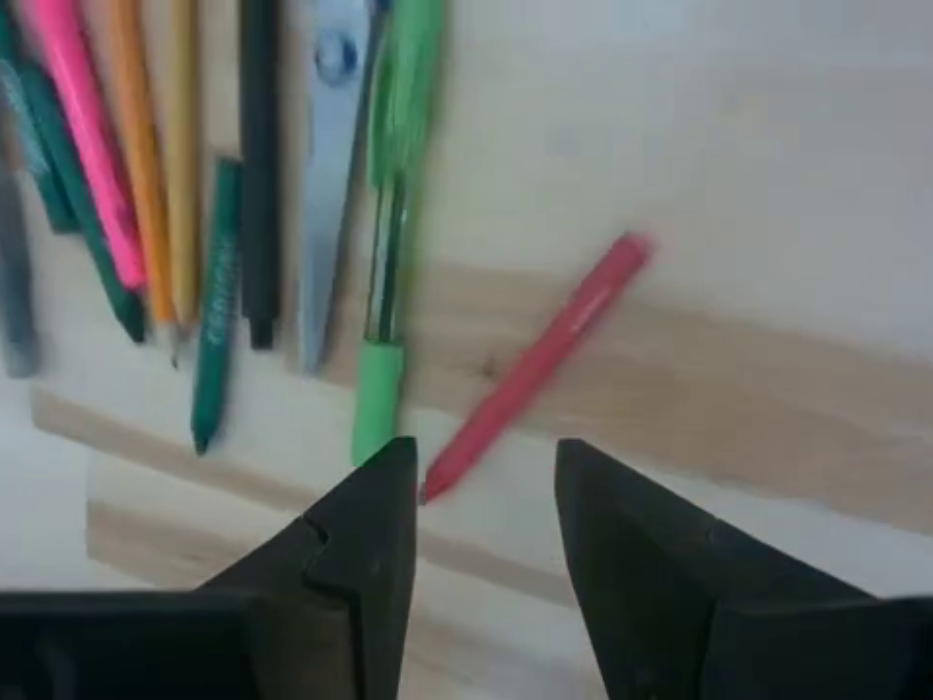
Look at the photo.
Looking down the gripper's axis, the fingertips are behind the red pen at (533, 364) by 4.7 centimetres.
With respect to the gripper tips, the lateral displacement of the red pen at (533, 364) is 1.5 centimetres to the right.
